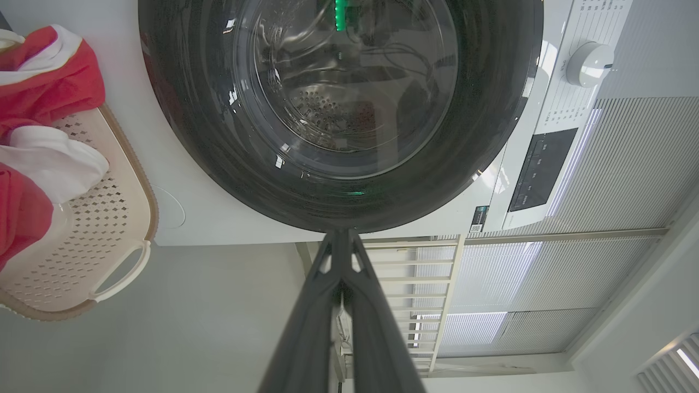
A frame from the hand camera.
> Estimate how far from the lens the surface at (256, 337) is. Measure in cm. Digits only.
107.0
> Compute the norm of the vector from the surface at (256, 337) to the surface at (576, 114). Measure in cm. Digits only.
119.2
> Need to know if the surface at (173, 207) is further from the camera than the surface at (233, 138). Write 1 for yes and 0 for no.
1
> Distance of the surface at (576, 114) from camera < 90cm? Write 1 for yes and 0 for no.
1
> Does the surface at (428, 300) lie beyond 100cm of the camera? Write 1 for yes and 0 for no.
1
